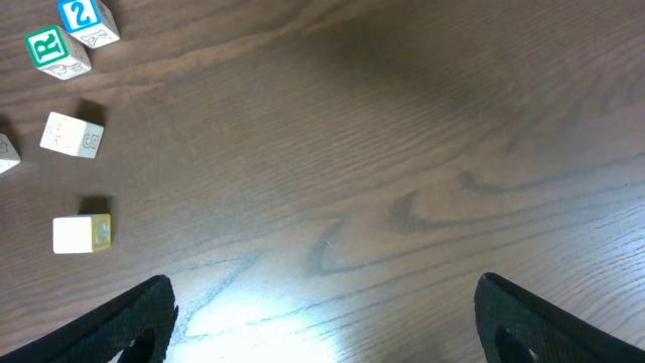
<question>Should the hand be moved left or right to match up with the block seen at <73, 135>? Return JSON.</question>
<answer>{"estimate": "left"}</answer>
<question>Depth to the block seen at <73, 135>, please. In centimetres, please. Return JSON.</question>
<answer>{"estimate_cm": 27}</answer>
